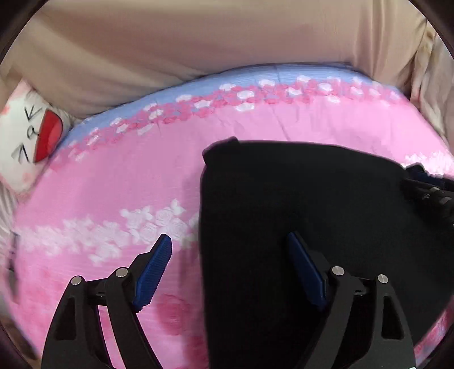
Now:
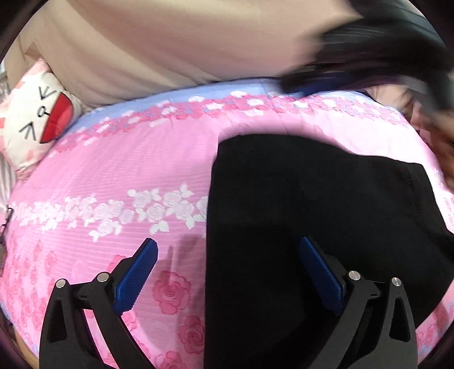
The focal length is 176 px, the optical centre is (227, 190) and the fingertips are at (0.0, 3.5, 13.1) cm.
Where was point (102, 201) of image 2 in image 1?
[97, 222]
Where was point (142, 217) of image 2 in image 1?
[136, 238]
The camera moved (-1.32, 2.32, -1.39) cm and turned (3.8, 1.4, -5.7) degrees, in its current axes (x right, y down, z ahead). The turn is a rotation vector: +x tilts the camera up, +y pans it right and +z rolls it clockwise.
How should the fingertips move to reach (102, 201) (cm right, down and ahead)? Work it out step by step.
Match in image 1: (97, 222)
Lens distortion: too large to triangulate
Depth by eye ≈ 19.0 cm
Right of the camera ≈ -16.6 cm
Down from the camera ≈ 1.4 cm
Offset = (right, down, depth) − fingertips = (-16.6, 1.4, 19.0) − (0.0, 3.5, 13.1) = (-16.6, -2.1, 5.9) cm
Between the fingers? no
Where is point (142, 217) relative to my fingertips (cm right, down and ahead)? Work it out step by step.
Match in image 1: (136, 238)
Lens distortion: too large to triangulate
Depth by eye ≈ 17.1 cm
Right of the camera ≈ -9.1 cm
Down from the camera ≈ 2.8 cm
Offset = (right, down, depth) − fingertips = (-9.1, 2.8, 17.1) − (0.0, 3.5, 13.1) = (-9.1, -0.7, 4.0) cm
Between the fingers? no
